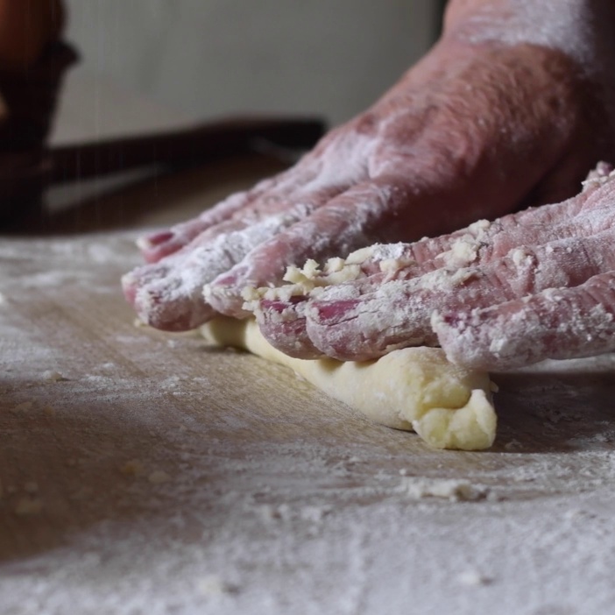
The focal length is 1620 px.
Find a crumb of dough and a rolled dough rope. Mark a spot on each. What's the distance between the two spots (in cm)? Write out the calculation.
Crumb of dough: pixel (443, 490), depth ≈ 44.6 cm
Rolled dough rope: pixel (389, 387), depth ≈ 48.2 cm
Difference across the image ≈ 2.8 cm
Depth difference = 48.2 - 44.6 = 3.6 cm
Distance = √(difference across the image² + depth difference²) = √(2.8² + 3.6²) = 4.6 cm
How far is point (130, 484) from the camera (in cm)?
45.6
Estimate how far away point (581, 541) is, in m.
0.425
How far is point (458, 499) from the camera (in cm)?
44.5
